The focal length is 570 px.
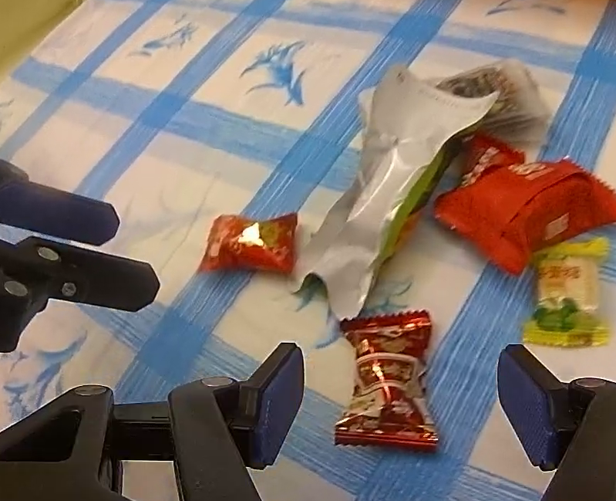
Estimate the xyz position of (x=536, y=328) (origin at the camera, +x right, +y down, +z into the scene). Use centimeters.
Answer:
(8.2, 2.9, 19.6)

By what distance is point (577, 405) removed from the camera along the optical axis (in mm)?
88

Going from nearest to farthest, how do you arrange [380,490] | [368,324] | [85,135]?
1. [380,490]
2. [368,324]
3. [85,135]

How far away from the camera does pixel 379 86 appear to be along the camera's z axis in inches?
9.51

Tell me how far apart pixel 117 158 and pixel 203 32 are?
0.388ft

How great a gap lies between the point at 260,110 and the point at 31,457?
0.27m

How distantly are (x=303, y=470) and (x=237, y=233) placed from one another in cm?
10.3

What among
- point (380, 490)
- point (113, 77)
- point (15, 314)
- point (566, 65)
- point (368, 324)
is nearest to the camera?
point (15, 314)

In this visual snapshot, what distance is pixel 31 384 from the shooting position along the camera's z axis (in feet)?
0.85

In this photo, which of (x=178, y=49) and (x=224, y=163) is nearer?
(x=224, y=163)

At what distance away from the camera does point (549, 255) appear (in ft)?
0.67

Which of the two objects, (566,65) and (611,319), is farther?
(566,65)

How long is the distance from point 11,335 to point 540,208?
17.9 cm

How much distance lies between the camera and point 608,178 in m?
0.22

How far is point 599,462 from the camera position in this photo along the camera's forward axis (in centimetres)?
6.6

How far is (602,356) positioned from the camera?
18.6 cm

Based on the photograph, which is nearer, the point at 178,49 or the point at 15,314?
the point at 15,314

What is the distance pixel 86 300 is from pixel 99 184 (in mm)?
160

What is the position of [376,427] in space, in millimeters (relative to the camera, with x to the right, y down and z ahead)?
(22, 60, 188)

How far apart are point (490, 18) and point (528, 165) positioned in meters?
0.14

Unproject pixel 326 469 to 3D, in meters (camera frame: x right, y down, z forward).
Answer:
(0.005, 0.078, 0.197)

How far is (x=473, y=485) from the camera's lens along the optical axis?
178 millimetres

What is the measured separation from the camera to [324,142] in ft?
0.95
